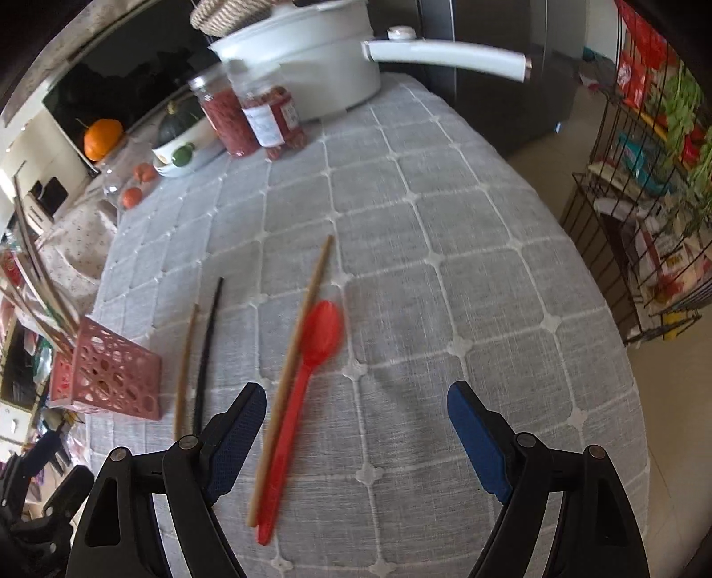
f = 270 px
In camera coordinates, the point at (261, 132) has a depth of 25 cm.
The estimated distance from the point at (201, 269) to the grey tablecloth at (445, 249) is 23 cm.
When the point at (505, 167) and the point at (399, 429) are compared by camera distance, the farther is the point at (505, 167).
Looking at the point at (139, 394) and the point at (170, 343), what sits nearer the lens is the point at (139, 394).
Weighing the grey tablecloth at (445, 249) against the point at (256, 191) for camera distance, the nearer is the grey tablecloth at (445, 249).
